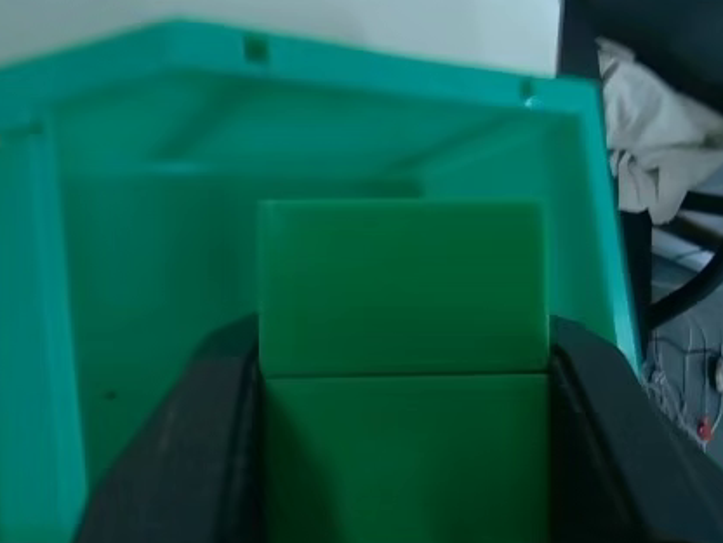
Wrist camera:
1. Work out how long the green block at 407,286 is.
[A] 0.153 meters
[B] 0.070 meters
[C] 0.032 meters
C
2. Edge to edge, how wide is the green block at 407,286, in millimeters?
20 millimeters.
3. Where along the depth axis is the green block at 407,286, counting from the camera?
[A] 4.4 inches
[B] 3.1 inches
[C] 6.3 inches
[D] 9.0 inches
B
